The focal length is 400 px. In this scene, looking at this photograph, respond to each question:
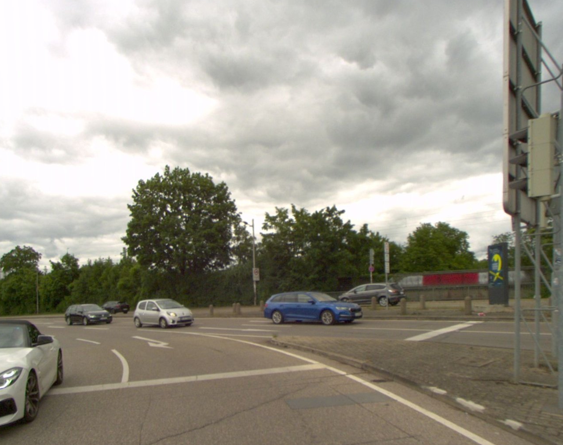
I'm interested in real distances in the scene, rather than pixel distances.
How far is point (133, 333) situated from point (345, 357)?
12618mm

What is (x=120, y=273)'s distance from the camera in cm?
5355

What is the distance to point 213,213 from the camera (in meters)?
42.7

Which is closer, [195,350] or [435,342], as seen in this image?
[435,342]

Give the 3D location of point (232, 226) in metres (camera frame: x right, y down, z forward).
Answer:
(-5.61, 0.41, 43.66)

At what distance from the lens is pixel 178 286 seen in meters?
47.6

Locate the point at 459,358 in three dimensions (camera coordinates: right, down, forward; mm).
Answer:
(3369, 2603, 7689)

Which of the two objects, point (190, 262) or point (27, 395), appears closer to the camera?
point (27, 395)

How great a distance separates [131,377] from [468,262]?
169 feet

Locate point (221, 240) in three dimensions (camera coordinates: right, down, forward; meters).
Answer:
(-6.36, 1.89, 41.20)

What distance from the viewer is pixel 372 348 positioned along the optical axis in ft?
29.6

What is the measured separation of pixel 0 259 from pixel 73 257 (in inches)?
819

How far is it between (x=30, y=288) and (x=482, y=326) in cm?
7037

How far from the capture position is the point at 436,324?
14.3 metres

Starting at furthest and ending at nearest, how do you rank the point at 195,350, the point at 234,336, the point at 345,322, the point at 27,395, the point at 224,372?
the point at 345,322 → the point at 234,336 → the point at 195,350 → the point at 224,372 → the point at 27,395

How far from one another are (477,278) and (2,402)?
37067 mm

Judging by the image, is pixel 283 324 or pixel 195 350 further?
pixel 283 324

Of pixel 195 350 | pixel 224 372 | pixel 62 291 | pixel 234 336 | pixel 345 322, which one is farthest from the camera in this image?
pixel 62 291

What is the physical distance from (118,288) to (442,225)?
44.9m

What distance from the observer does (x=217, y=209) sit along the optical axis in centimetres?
4314

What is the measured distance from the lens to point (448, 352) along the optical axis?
26.9ft

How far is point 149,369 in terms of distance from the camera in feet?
28.3

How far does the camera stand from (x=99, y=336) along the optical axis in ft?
55.8
